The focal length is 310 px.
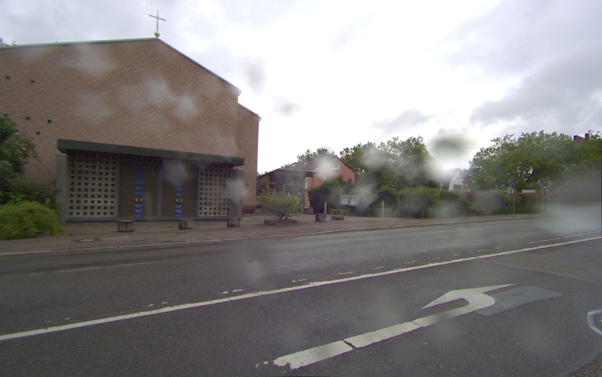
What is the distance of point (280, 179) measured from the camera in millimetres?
30022

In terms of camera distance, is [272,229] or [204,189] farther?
[204,189]

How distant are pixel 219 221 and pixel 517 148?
48.6 m

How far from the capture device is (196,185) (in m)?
19.6

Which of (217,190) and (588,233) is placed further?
(217,190)

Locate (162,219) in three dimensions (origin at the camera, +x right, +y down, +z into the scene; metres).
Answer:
(-7.92, 1.55, 17.42)

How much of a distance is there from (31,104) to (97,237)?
1350 centimetres

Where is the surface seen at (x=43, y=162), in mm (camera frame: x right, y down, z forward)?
(-15469, -1628, 18362)

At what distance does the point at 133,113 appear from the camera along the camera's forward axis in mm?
20928

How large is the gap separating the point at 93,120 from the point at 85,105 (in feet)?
3.24

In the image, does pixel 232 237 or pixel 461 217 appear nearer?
pixel 232 237

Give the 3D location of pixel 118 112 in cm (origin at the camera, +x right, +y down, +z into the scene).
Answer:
(-1230, -499, 2048)

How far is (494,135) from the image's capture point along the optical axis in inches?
2064

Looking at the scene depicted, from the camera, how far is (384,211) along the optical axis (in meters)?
23.3

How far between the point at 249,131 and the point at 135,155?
1194cm

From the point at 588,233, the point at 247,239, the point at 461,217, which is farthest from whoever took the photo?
the point at 461,217

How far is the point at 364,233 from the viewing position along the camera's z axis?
11.8 meters

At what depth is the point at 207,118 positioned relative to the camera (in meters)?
23.7

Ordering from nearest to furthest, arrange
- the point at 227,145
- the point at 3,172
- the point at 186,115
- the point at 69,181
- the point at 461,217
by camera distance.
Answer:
the point at 3,172
the point at 69,181
the point at 461,217
the point at 186,115
the point at 227,145

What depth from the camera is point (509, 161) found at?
48.1m

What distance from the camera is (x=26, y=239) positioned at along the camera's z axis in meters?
9.58

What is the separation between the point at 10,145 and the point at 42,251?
11.8 metres

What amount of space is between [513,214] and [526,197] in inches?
322
